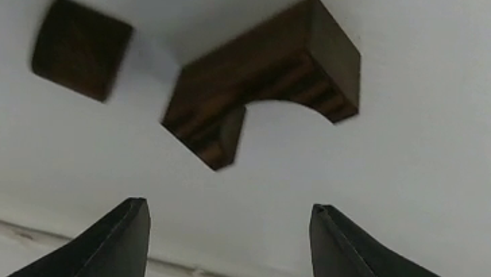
**Which one's nearer, the small dark brown cube or the dark brown arch block?**
The dark brown arch block.

**How far apart, point to point, are the small dark brown cube @ (80, 47) and the dark brown arch block @ (266, 79)?**
6.9 centimeters.

